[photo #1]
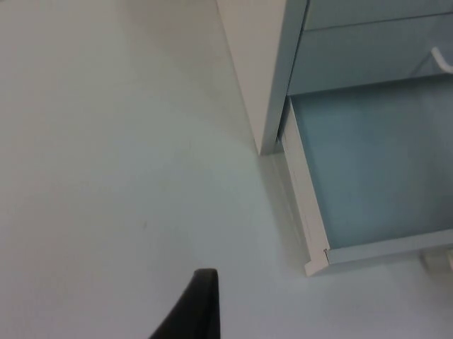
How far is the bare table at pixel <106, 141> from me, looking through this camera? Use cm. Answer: 47.6 centimeters
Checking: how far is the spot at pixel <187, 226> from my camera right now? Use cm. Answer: 43.1 centimeters
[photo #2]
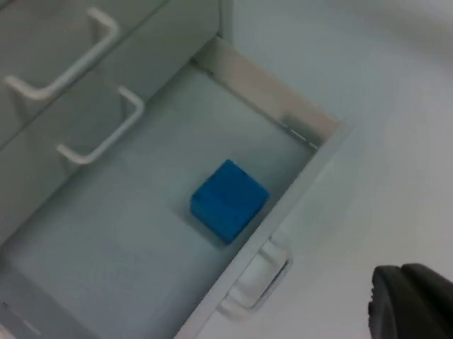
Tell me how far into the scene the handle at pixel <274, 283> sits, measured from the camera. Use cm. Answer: 39.3 centimeters
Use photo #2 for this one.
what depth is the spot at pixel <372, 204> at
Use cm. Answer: 42.6 centimeters
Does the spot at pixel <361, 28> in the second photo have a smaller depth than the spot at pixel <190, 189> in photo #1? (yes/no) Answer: No
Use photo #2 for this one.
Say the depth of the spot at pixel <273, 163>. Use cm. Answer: 45.2 centimeters
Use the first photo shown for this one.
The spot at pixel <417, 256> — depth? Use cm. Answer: 42.3 centimeters
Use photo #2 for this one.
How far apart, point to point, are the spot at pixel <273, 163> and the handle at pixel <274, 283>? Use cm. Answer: 12.6 centimeters
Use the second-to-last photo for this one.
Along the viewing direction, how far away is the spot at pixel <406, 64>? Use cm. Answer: 38.0 centimeters
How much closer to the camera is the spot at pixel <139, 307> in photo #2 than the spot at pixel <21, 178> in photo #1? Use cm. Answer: 6.4 centimeters
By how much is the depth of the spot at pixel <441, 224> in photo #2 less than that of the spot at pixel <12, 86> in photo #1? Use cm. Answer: 9.4 centimeters
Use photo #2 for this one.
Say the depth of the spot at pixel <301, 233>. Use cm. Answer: 41.6 centimeters
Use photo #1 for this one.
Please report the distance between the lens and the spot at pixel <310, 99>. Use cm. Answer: 47.7 centimeters
